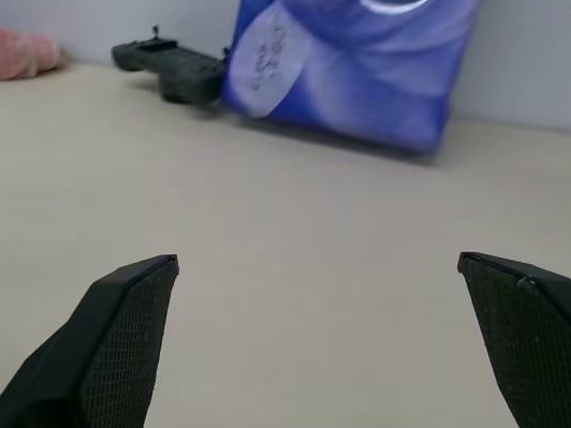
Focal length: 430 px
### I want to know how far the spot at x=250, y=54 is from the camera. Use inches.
roughly 18.1 in

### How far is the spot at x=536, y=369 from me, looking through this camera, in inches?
roughly 2.9 in

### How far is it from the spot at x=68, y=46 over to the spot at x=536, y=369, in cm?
roughly 79.4 cm

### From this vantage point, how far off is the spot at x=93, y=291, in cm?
roughly 7.4 cm

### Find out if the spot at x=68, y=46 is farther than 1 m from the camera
no

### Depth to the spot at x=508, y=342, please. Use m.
roughly 0.083 m

